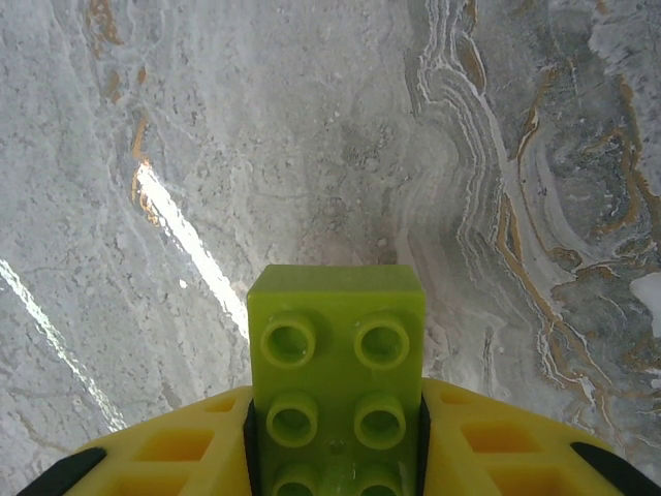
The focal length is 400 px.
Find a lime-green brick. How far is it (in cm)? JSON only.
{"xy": [338, 331], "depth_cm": 7.5}
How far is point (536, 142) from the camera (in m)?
0.117
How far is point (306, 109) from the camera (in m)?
0.119
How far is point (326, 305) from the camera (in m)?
0.074
